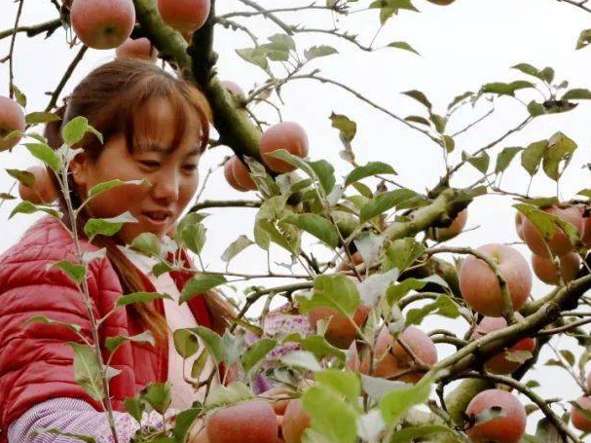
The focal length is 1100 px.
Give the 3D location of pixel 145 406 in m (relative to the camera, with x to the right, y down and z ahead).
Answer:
(-0.16, 0.20, 1.18)

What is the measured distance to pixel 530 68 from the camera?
1.62 meters

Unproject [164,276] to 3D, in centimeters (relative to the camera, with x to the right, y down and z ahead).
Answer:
(-23, 10, 192)

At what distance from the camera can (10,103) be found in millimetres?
1839

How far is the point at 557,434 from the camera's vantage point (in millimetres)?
1592

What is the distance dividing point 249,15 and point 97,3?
0.53m

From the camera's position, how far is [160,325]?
1.68 m

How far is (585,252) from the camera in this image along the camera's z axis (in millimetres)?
1473

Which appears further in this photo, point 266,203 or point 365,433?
point 266,203

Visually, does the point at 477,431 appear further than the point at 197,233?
Yes

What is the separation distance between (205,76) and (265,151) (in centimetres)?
20

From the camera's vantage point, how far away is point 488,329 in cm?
181

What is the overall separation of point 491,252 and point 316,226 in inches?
17.5

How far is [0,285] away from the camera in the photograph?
5.02 ft

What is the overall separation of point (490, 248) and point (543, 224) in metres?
0.13

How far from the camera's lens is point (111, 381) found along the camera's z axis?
1.50 metres

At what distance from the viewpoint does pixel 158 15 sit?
230 centimetres

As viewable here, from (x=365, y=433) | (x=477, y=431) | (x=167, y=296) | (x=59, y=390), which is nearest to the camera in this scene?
(x=365, y=433)

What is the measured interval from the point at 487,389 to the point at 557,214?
42 centimetres

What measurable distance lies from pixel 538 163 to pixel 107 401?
73cm

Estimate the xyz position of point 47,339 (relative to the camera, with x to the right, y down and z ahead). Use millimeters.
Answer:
(-321, 153, 1419)

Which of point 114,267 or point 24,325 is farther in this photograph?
point 114,267

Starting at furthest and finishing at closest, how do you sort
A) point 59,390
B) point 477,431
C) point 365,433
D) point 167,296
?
1. point 477,431
2. point 59,390
3. point 167,296
4. point 365,433
